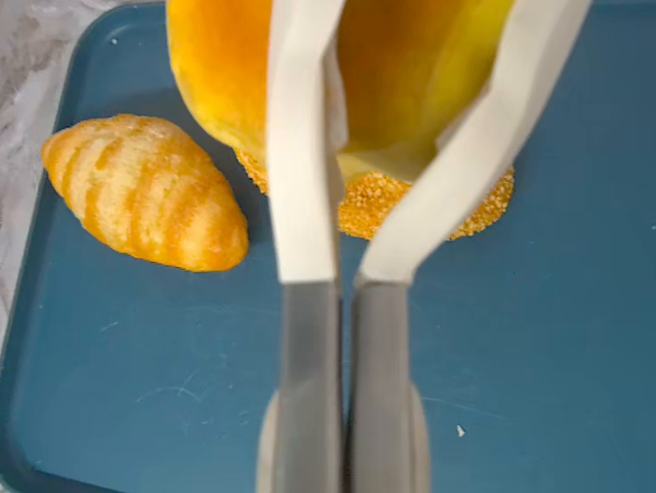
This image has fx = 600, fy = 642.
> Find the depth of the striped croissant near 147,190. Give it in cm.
28.9 centimeters
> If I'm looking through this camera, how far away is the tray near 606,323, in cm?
25.9 centimeters
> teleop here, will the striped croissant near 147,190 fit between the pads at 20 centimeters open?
yes
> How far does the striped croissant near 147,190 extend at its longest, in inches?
3.9 inches
